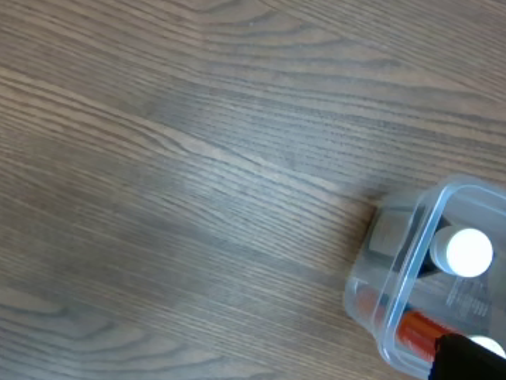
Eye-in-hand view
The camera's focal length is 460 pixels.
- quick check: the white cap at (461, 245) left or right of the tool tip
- right
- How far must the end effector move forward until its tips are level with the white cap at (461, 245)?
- 16.0 centimeters
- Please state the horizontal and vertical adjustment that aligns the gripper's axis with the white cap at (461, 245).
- right 15.0 centimeters and down 7.9 centimeters
